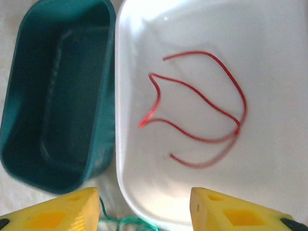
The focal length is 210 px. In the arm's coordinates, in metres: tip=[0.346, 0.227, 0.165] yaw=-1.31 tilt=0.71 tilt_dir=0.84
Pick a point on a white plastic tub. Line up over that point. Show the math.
White plastic tub: pixel (278, 71)
Going straight down, the gripper lands at: (201, 166)
Offset right in the image ≈ 0.081 m
Offset up in the image ≈ 0.096 m
Image right, in the arm's axes = (cos(yaw), sin(yaw)) = (cos(-1.31), sin(-1.31)) = (0.258, -0.966)
Image up, in the arm's axes = (-sin(yaw), cos(yaw)) = (0.966, 0.258)
Move = offset right · image right + offset up · image up = 0.081 · (0.258, -0.966) + 0.096 · (0.966, 0.258) = (0.114, -0.053) m
Goal = tip + move = (0.346, 0.227) + (0.114, -0.053) = (0.460, 0.174) m
Distance to move = √(0.114² + (-0.053)²) = 0.126 m
Lined up before moving (within 0.02 m)? 0.126 ≥ 0.02, so no
